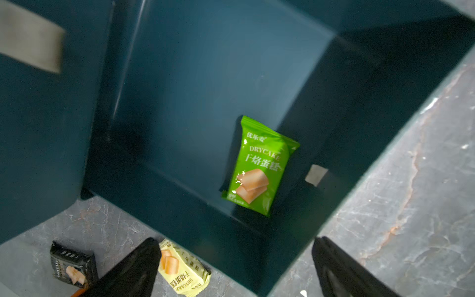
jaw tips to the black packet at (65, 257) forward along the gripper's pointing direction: 8.3 cm.
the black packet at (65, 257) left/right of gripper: Left.
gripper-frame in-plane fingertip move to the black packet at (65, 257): 24.3 cm to the left / 14.5 cm down.
